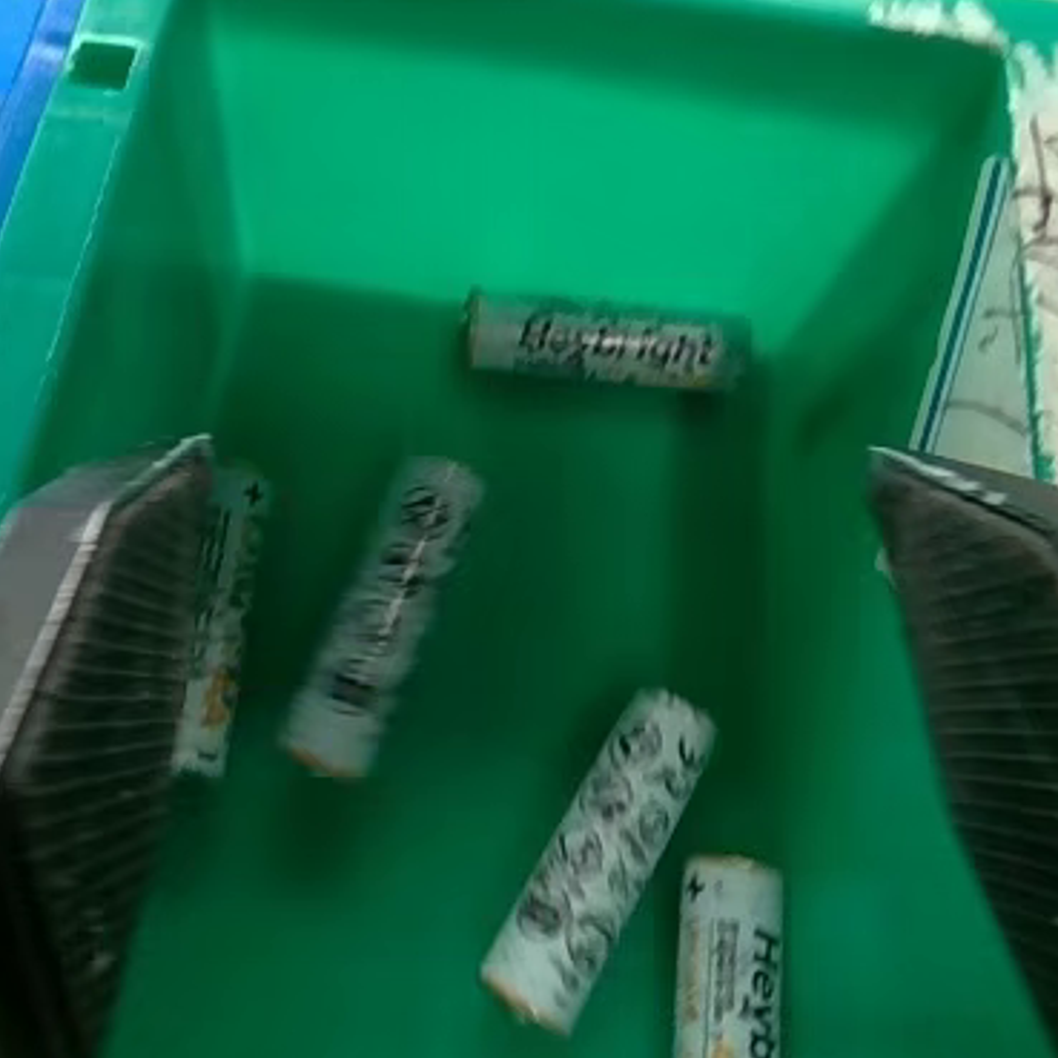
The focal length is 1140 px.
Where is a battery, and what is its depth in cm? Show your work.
Position in the image: (546, 956)
Opposite edges: (517, 1014), (681, 699)
Apparent size = √((681 − 517)² + (1014 − 699)²) = 355 px
True size ≈ 4.9 cm
Distance = focal length × true size / apparent size = 1140 × 4.9 / 355 = 15.7 cm
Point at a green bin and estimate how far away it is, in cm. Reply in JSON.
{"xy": [305, 139], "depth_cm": 17.4}
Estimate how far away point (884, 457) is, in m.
0.10
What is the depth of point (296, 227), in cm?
19.6
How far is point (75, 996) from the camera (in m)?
0.06
